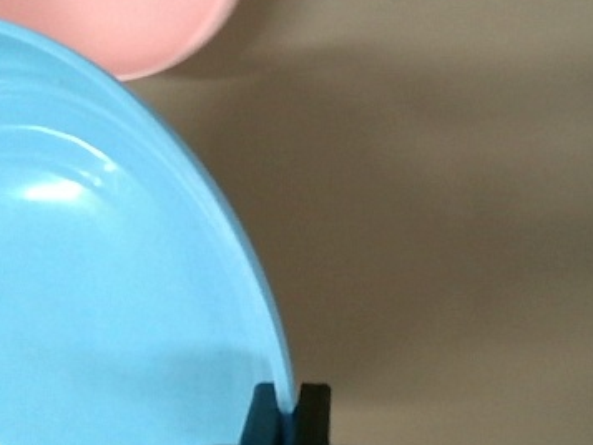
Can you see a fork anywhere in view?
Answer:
No, I can't see a fork.
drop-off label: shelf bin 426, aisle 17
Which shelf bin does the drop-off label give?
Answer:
The label gives shelf bin 426.
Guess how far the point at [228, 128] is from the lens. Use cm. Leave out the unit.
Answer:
35.2
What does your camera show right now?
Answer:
My camera shows part of a shiny blue dish at the black tips of my gripper, with part of a pink dish nearby on a plain brownish surface.
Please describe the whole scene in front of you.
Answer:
A glossy light blue dish fills much of the left side, with its rim between the dark tips of my gripper and a bright reflection on its surface. Part of a pink dish shows at the top left. The rest is a plain brownish surface with soft shadows across it.
